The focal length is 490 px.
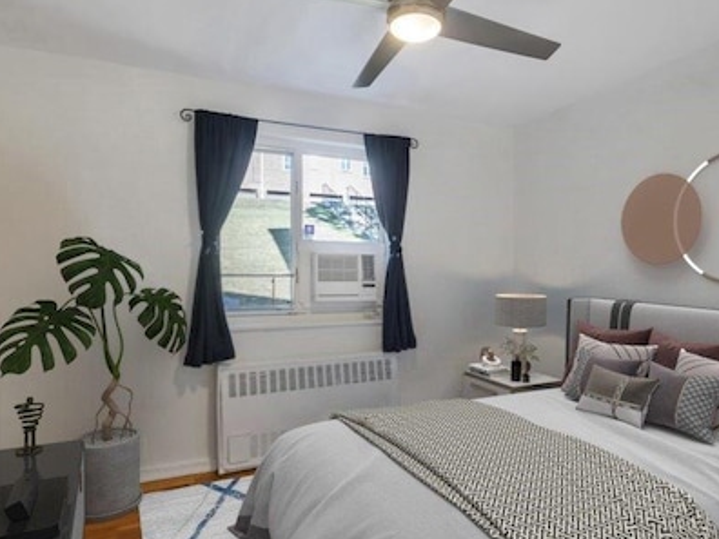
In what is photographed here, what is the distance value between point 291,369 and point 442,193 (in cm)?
181

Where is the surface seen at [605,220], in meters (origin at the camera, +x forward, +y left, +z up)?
(3.29, -1.69, 0.33)

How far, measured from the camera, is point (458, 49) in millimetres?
2716

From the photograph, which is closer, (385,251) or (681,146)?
(681,146)

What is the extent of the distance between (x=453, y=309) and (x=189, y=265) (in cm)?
204

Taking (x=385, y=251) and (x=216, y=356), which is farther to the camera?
(x=385, y=251)

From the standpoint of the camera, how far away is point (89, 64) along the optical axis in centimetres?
290

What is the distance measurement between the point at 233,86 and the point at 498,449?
106 inches

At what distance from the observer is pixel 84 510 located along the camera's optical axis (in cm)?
245

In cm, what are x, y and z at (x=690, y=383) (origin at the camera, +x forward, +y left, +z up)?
(209, -146, -50)

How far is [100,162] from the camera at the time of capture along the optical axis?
2933 millimetres

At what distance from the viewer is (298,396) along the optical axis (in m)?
3.29

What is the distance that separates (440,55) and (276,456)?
2.29 metres

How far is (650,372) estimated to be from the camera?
2.32 meters

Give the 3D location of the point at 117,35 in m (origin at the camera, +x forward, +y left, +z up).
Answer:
(2.60, 1.25, 1.22)

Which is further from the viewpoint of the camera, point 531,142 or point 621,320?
point 531,142

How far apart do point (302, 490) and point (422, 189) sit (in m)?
2.58

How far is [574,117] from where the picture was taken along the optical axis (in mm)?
3550

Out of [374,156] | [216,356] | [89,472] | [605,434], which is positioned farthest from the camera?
[374,156]

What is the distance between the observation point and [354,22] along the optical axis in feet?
7.87

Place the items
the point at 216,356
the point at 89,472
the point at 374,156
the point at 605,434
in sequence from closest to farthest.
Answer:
the point at 605,434, the point at 89,472, the point at 216,356, the point at 374,156

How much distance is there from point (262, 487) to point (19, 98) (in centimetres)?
246

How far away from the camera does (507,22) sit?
2398mm
